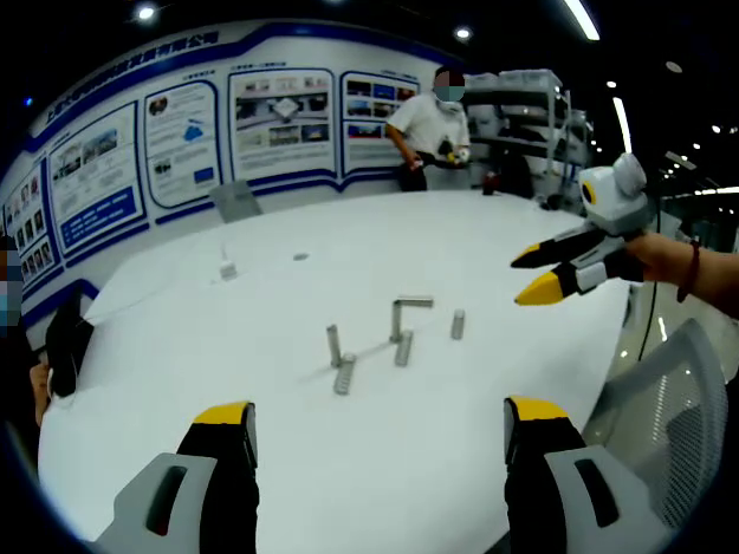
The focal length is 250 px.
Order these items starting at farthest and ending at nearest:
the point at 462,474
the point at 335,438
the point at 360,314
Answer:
the point at 360,314 > the point at 335,438 > the point at 462,474

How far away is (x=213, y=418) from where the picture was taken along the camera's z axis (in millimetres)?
74

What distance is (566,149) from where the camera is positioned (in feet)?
7.003

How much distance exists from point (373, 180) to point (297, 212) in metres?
1.721

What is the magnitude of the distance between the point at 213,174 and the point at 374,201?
1.535 m

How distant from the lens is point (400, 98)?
2198 millimetres

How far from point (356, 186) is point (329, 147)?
0.509 meters

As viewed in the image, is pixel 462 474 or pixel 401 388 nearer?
pixel 462 474

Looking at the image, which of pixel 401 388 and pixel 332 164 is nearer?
pixel 401 388

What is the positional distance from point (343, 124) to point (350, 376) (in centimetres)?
241.0

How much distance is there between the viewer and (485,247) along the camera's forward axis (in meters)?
0.610

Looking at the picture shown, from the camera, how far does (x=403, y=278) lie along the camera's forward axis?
473 mm

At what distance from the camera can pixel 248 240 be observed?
0.717m

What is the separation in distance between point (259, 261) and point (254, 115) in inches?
72.82

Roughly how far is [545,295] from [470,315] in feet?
0.550

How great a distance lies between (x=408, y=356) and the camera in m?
0.290

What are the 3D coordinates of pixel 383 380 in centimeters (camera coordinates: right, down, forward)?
(1.6, 11.6, 26.2)

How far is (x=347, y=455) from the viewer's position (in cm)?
18.3

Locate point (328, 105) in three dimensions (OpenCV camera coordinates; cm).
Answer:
(-39.0, -159.4, 190.9)

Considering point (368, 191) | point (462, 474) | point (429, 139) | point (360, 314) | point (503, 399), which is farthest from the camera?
point (368, 191)

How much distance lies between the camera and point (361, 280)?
0.466 m

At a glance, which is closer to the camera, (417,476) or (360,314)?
(417,476)

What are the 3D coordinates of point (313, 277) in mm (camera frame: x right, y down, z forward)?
(-109, 0, 486)
